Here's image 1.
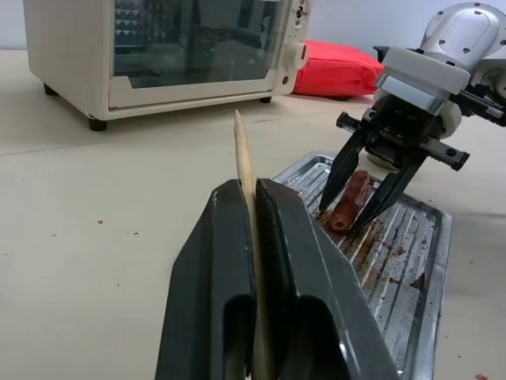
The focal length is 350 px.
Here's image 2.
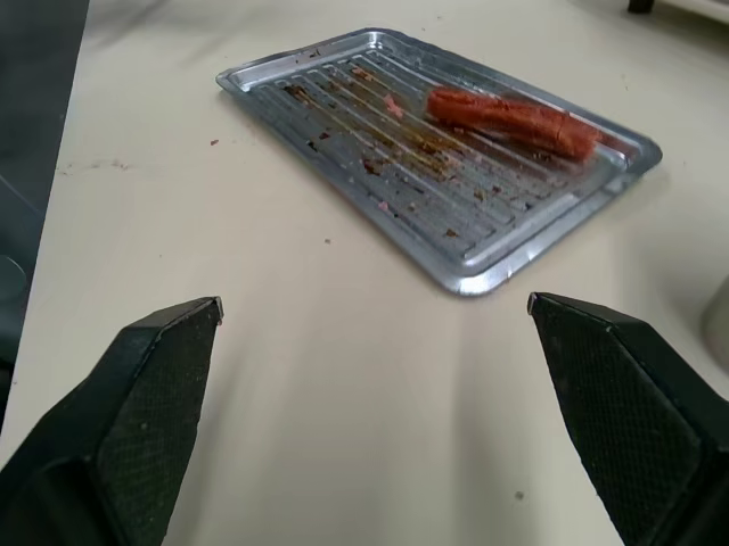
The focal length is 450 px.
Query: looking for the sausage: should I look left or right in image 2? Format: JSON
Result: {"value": "right"}
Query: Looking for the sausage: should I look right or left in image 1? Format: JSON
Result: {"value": "right"}
